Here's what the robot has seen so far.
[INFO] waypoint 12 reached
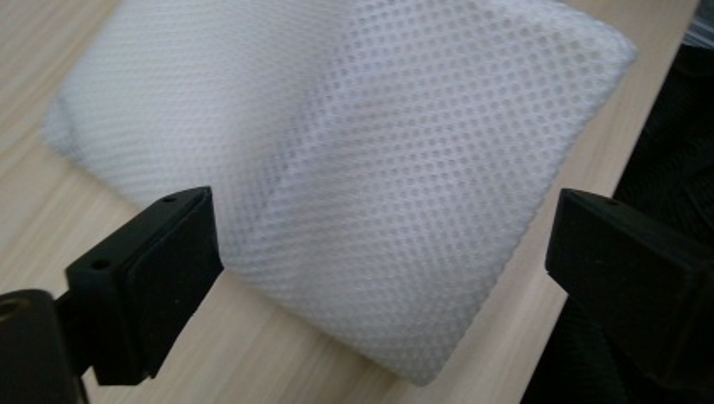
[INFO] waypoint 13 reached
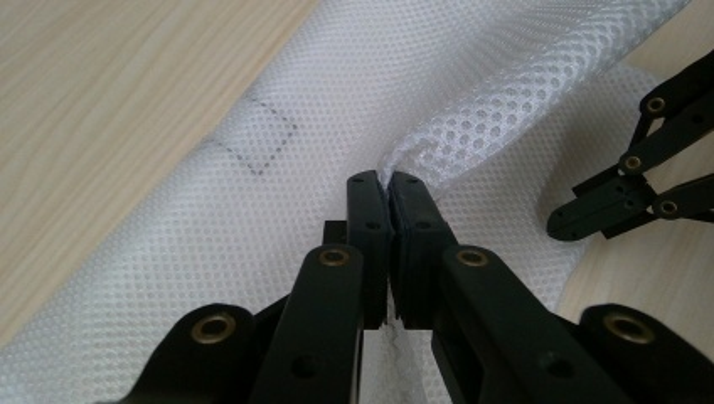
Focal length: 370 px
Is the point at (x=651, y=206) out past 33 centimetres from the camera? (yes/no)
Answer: no
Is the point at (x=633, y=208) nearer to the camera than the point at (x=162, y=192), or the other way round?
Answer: the point at (x=633, y=208)
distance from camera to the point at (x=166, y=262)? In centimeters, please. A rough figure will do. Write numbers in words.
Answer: eighteen centimetres
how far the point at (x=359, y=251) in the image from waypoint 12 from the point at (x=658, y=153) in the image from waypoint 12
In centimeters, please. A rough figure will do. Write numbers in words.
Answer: seventeen centimetres
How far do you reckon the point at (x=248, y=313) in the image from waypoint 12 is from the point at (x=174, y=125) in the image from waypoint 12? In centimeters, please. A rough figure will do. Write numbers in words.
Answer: nine centimetres
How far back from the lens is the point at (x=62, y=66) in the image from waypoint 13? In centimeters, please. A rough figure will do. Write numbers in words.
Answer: twenty-two centimetres
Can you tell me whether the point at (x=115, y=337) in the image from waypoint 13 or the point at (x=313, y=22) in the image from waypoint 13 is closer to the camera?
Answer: the point at (x=115, y=337) in the image from waypoint 13
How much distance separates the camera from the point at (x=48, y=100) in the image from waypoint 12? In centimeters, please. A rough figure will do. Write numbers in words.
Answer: eighteen centimetres
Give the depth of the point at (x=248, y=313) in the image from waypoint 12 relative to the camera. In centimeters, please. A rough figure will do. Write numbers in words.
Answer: sixteen centimetres
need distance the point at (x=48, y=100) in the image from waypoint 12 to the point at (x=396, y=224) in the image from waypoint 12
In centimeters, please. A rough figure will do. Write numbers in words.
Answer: eighteen centimetres
